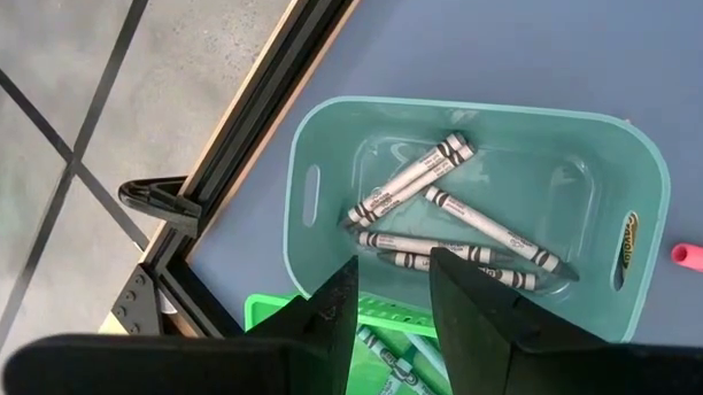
Query: the depth at the spot at pixel (9, 187)? Round it.
Result: From where the picture was taken, the spot at pixel (9, 187) is about 182cm away.
Query: Say how far the spot at pixel (215, 108) is from the spot at pixel (290, 98). Round it.
Result: Going straight from the spot at pixel (215, 108) to the spot at pixel (290, 98) covers 111cm.
Query: Please compare the spot at pixel (577, 231) and the spot at pixel (290, 98) and say which is nearer to the camera.
Result: Of the spot at pixel (577, 231) and the spot at pixel (290, 98), the one in front from the camera's view is the spot at pixel (577, 231).
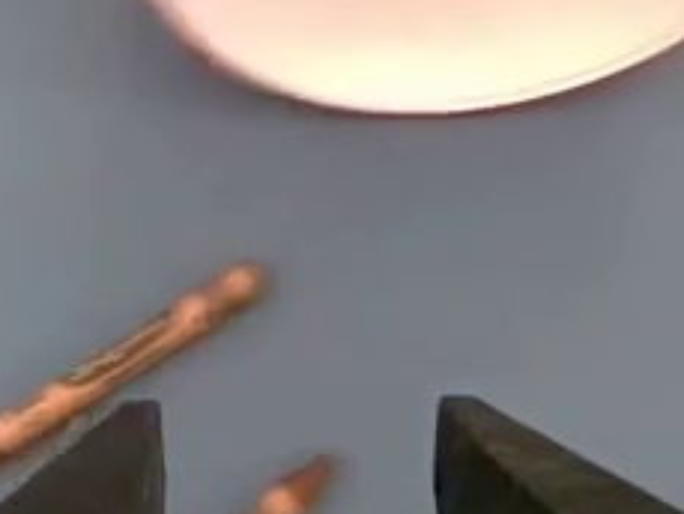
Query: the depth at the spot at pixel (198, 246)? Round it.
Result: From where the picture was taken, the spot at pixel (198, 246) is about 22cm away.
Query: Say how far the spot at pixel (43, 443) is from the spot at pixel (198, 246). Round it.
Result: Going straight from the spot at pixel (43, 443) to the spot at pixel (198, 246) covers 6cm.
Query: Please compare the spot at pixel (117, 491) and the spot at pixel (147, 31) and say which is nearer to the camera.
Result: Of the spot at pixel (117, 491) and the spot at pixel (147, 31), the one in front from the camera's view is the spot at pixel (117, 491).
